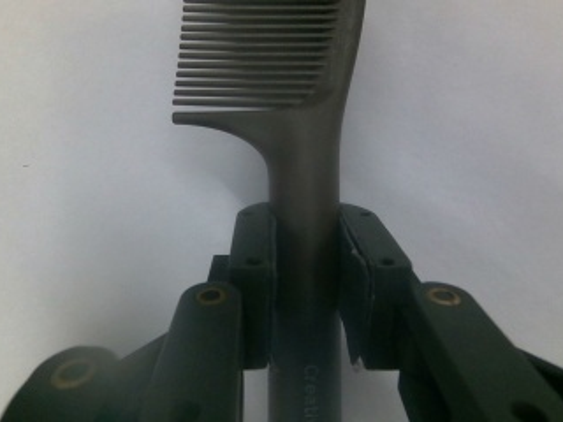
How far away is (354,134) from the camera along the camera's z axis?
5.60 inches

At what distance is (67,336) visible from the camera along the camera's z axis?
131 mm

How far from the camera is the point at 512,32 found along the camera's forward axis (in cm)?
14.8

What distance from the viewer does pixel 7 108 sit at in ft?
0.494

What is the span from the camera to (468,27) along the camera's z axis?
0.491ft

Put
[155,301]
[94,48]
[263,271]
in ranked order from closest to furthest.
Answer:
[263,271] < [155,301] < [94,48]

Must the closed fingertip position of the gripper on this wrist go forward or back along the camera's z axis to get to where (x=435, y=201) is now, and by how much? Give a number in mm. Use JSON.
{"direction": "forward", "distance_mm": 23}

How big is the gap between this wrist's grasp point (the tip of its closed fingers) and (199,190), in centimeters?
4.6

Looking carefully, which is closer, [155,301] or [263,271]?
[263,271]

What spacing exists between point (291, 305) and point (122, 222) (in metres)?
0.079

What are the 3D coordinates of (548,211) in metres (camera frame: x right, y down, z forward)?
(0.091, 0.000, 0.133)

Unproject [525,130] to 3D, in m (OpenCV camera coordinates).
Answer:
(0.088, -0.029, 0.140)

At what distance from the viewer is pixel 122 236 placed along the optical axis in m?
0.137

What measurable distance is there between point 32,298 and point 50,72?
9.1 centimetres

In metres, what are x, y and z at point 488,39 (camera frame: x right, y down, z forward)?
(0.079, -0.066, 0.148)

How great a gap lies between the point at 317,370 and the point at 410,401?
2.5cm

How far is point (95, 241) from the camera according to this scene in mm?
137

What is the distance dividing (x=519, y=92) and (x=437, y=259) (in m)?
0.071

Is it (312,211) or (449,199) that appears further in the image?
(449,199)

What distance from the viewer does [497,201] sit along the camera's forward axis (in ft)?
0.442

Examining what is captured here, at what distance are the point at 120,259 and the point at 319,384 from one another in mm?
85

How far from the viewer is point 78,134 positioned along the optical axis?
147 mm

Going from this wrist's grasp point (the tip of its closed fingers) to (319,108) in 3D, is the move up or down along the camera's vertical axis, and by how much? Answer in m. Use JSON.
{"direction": "up", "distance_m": 0.030}

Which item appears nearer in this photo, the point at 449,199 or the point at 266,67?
the point at 266,67

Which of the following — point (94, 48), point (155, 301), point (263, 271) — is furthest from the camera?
point (94, 48)

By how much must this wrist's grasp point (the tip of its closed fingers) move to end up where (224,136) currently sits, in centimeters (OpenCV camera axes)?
(-2.7, -3.5, 3.2)

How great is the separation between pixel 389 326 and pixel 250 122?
0.054 metres
